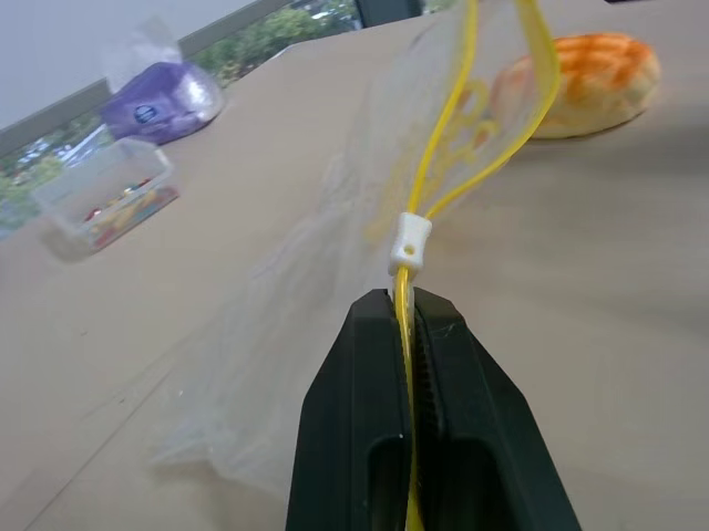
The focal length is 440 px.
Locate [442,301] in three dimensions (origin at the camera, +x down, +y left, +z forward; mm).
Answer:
(7, -17, 85)

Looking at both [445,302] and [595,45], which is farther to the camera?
[595,45]

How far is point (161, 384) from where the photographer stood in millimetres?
198

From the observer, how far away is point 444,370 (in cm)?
6.7

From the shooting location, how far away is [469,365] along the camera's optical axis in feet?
0.223

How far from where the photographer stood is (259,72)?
0.641 m

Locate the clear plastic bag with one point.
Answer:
(334, 278)

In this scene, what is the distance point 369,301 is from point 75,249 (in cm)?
35.9

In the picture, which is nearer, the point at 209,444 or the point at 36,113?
the point at 209,444

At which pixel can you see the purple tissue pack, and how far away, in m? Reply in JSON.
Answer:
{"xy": [162, 100], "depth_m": 0.506}

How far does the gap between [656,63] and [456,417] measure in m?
0.256

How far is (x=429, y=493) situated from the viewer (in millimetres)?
66

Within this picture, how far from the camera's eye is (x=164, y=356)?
212mm

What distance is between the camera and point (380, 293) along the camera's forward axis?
0.293 ft

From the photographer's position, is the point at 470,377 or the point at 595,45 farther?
the point at 595,45

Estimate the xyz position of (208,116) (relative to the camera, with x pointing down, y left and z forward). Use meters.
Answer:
(-0.182, 0.177, 0.523)

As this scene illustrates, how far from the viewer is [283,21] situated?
87.8 cm

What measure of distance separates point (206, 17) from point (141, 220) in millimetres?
537

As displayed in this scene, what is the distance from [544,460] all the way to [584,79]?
0.232 meters
